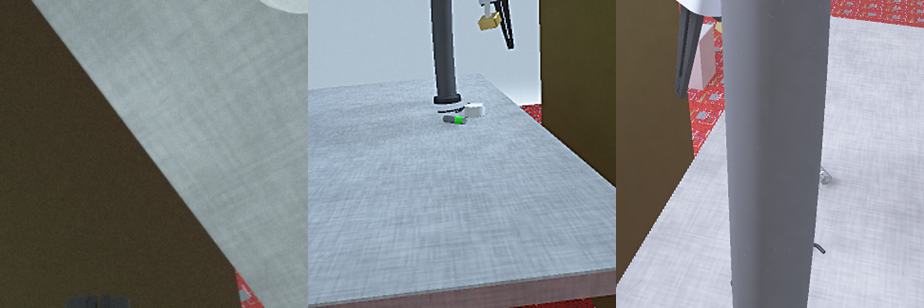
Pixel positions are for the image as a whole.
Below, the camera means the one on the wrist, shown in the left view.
Operator: Assess if point (x=7, y=95) is at a larger distance from the camera than point (x=207, y=125).
A. Yes B. No
Robot: A
Operator: How far into the scene is point (x=229, y=15), counting from the camera?
A. 55.7 centimeters B. 20.3 centimeters C. 33.6 centimeters
Robot: B
Operator: What's the distance from my viewpoint to point (x=50, y=196)?
A. 64.6 centimeters B. 31.4 centimeters C. 132.8 centimeters
Robot: A
Operator: Camera-to-point (x=44, y=133) range?
A. 157.3 centimeters B. 337.4 centimeters C. 73.3 centimeters
Robot: C
Operator: What's the front-to-back distance from point (x=303, y=258) to point (x=20, y=238), relative to the camera?
A. 25.3 centimeters B. 48.5 centimeters
Robot: A
Operator: What distance is there between point (x=303, y=258) and point (x=7, y=95)?
A. 35.0 centimeters B. 61.7 centimeters
Robot: B
